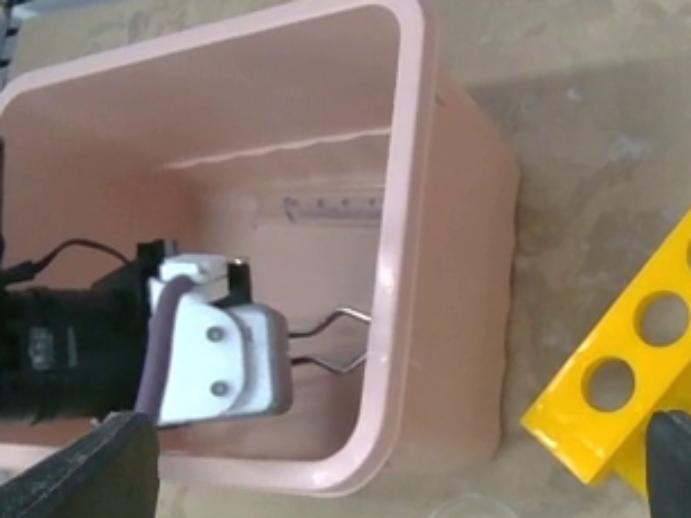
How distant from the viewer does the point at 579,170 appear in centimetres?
50.2

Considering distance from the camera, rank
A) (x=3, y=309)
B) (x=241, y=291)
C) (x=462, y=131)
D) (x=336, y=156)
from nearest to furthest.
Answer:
(x=241, y=291) < (x=3, y=309) < (x=462, y=131) < (x=336, y=156)

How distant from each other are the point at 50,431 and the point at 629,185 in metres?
0.315

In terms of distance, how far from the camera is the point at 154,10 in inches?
30.14

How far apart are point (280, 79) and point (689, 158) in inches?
8.06

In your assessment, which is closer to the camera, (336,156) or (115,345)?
(115,345)

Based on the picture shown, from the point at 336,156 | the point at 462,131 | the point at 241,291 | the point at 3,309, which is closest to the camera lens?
the point at 241,291

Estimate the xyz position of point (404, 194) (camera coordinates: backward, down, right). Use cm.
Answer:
(-37.8, -2.4, 2.3)

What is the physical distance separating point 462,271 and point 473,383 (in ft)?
0.183

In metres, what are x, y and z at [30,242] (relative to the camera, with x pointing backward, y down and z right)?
(-0.569, -0.009, -0.178)

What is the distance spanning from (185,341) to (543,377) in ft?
0.656

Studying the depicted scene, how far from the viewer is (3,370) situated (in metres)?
0.392

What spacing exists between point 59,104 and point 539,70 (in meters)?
0.264

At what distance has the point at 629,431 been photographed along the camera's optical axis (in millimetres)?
356

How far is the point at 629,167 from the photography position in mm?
486

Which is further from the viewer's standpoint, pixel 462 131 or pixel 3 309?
pixel 462 131

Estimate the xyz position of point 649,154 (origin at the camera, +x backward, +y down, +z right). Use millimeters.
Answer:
(-482, -52, 151)

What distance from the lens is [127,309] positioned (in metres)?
0.418

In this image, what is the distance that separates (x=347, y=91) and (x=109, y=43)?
1.155 ft

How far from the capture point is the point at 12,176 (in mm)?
561

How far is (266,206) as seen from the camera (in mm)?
615

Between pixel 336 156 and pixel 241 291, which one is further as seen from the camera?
pixel 336 156

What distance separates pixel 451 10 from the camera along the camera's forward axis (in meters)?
0.584
